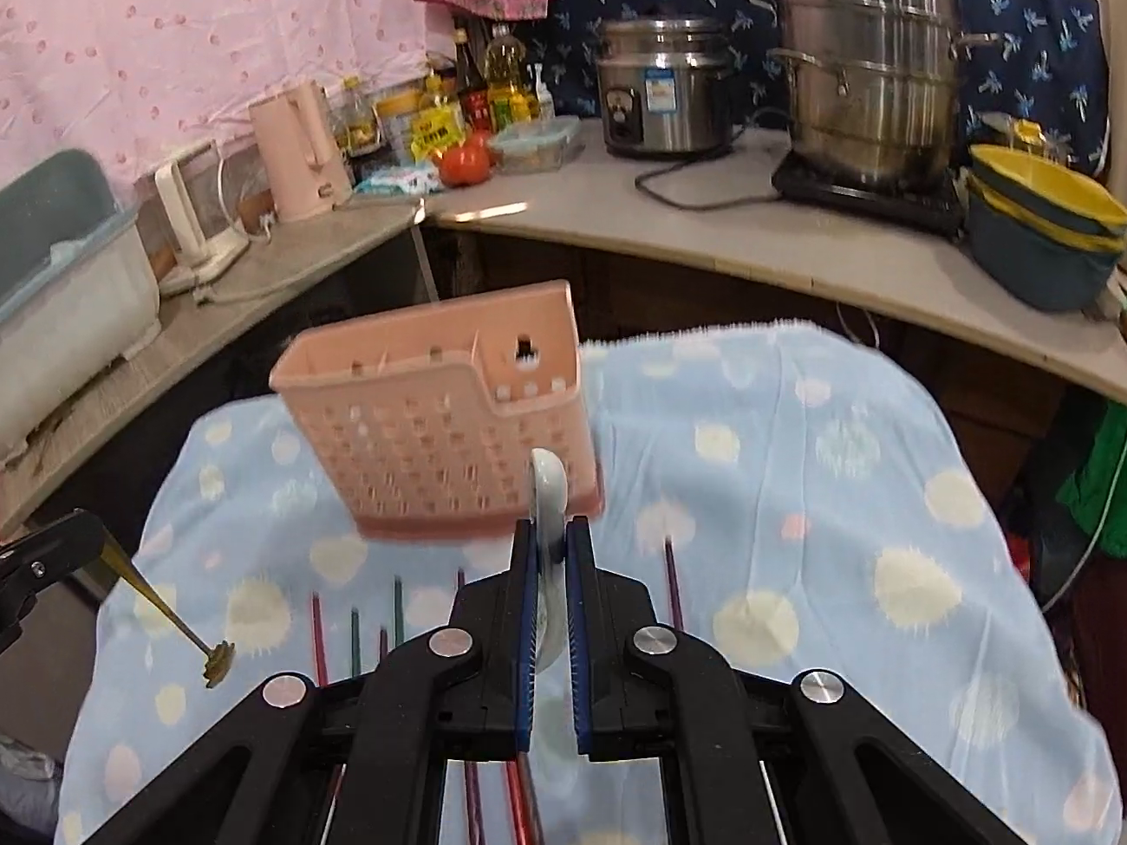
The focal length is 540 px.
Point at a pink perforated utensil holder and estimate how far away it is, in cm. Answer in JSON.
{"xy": [421, 411], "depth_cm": 29.5}
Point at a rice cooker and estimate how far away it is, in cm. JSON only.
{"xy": [662, 70], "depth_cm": 73.7}
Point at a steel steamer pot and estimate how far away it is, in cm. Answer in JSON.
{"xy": [875, 43], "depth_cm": 45.0}
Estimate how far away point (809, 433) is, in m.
0.366
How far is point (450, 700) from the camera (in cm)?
7.0
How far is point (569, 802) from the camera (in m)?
0.221
